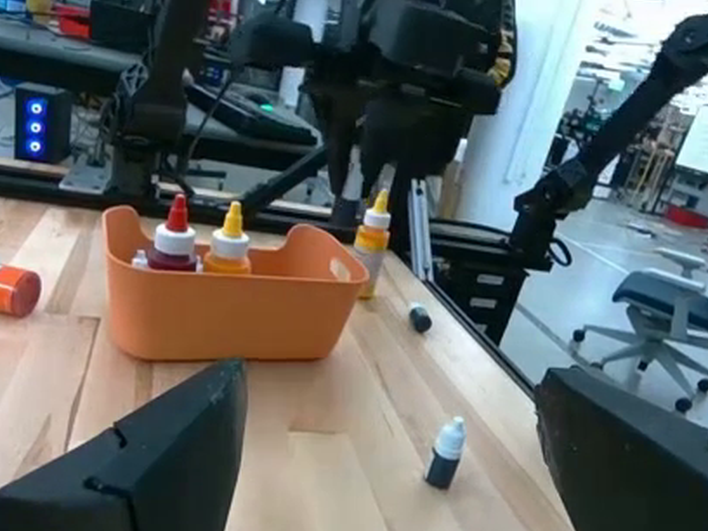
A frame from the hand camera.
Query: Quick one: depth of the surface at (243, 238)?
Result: 44.9 cm
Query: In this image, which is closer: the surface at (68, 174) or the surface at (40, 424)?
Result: the surface at (40, 424)
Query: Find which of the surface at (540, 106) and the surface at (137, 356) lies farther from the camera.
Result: the surface at (540, 106)
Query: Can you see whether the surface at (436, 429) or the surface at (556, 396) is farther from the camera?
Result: the surface at (436, 429)
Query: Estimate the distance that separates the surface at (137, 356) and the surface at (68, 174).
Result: 42.7 cm
